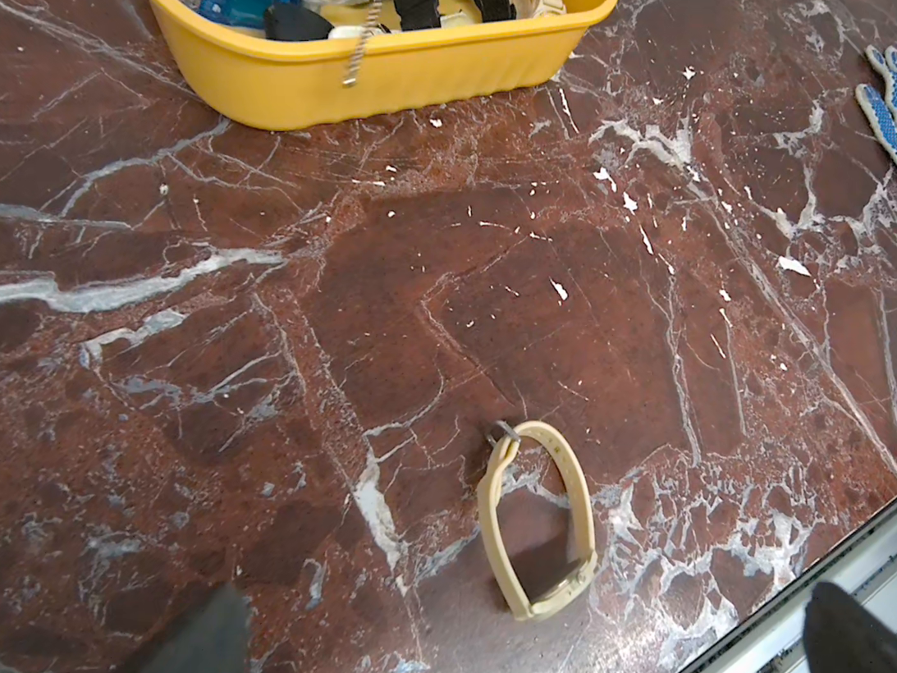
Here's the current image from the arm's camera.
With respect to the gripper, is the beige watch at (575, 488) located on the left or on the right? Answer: right
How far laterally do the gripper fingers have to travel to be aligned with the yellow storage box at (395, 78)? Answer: left 6.4 centimetres
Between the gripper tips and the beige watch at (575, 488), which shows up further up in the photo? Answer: the beige watch at (575, 488)
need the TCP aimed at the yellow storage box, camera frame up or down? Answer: up
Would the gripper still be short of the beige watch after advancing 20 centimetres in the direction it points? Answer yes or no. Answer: no
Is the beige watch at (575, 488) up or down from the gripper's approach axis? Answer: down
